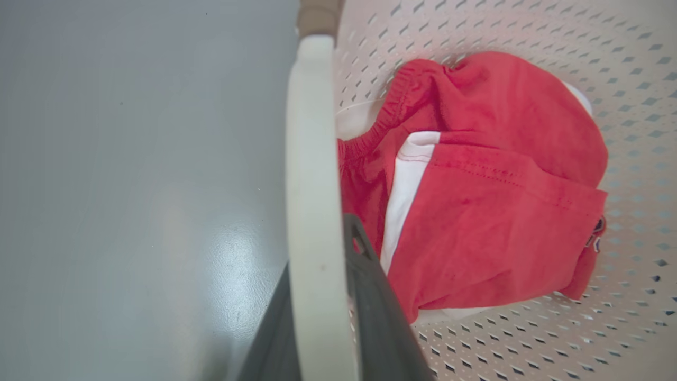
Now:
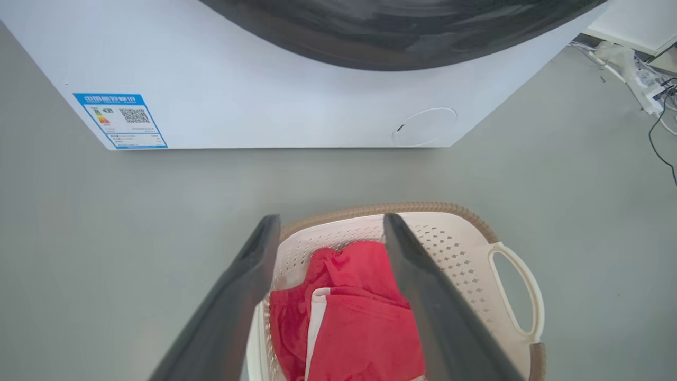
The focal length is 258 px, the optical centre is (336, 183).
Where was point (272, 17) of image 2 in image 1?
out of view
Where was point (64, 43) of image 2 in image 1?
out of view
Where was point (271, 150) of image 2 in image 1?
out of view
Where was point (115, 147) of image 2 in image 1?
out of view
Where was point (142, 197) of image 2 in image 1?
out of view
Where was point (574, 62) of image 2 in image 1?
out of view
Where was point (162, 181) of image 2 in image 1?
out of view
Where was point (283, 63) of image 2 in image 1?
out of view
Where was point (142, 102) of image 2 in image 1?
out of view
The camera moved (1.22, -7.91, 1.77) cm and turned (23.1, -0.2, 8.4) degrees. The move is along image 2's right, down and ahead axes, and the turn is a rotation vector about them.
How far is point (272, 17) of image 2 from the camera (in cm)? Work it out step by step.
Same point in image 1: out of view, so can't triangulate
Depth by eye: about 20.6 cm
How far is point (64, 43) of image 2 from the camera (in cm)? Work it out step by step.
Same point in image 1: out of view, so can't triangulate
Depth by eye: about 21.5 cm
